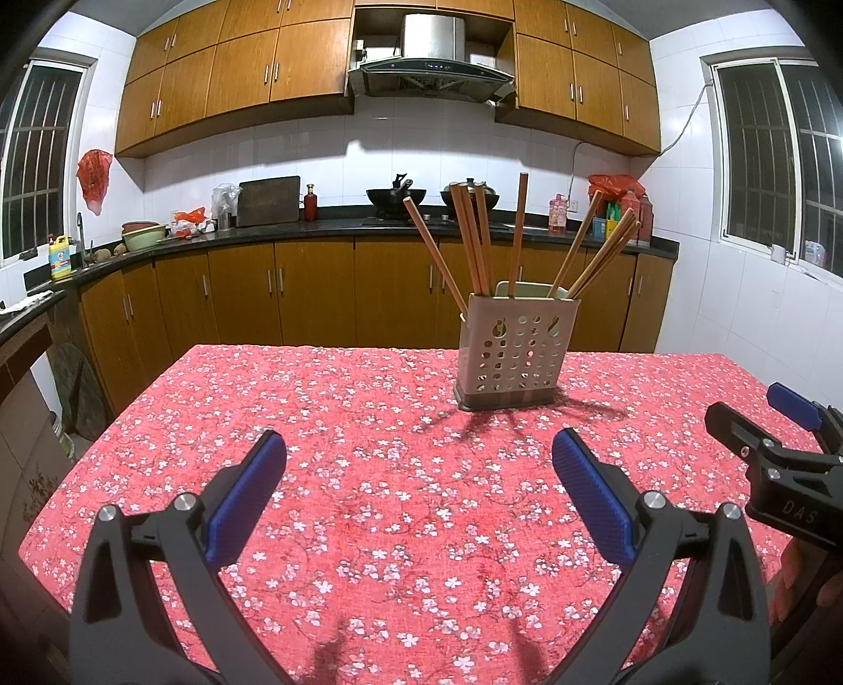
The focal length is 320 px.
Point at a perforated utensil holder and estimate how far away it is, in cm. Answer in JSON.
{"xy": [513, 341], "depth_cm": 35.1}
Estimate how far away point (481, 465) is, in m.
0.298
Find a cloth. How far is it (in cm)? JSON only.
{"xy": [420, 543], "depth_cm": 21.5}
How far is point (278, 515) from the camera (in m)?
0.225
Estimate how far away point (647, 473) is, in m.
0.267
